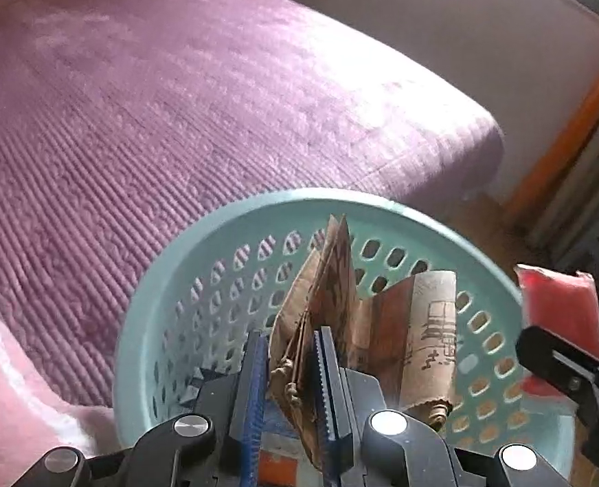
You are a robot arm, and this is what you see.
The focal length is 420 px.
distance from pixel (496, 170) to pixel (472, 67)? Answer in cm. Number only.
64.7

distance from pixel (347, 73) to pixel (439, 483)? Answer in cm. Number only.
92.6

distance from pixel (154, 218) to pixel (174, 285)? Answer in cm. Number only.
27.6

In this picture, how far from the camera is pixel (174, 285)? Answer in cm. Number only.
20.5

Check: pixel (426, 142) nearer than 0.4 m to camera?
no

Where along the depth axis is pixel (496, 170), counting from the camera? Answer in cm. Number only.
110.4

